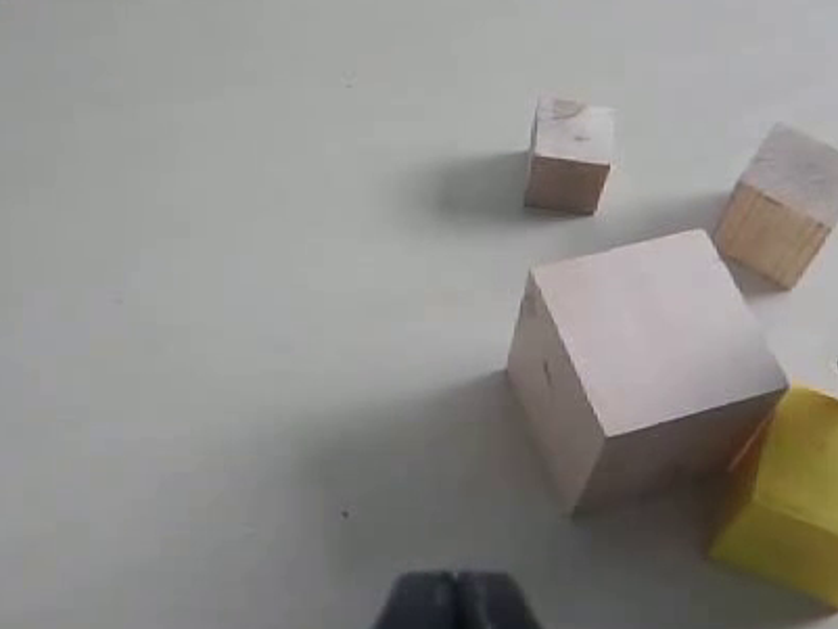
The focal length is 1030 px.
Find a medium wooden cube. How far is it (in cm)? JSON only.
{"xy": [646, 375], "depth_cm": 39.0}
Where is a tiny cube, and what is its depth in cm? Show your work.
Pixel: (799, 182)
Edges: (748, 268), (822, 142)
Apparent span = sqrt((822 - 748)^2 + (268 - 142)^2) = 146 px
True span ≈ 6.8 cm
Depth = focal length * true span / apparent span = 1030 * 6.8 / 146 = 48.0 cm
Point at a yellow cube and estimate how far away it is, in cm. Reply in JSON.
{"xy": [826, 462], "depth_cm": 40.0}
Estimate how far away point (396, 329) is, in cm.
48.6
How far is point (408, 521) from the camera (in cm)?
43.7
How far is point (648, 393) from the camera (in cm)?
38.6
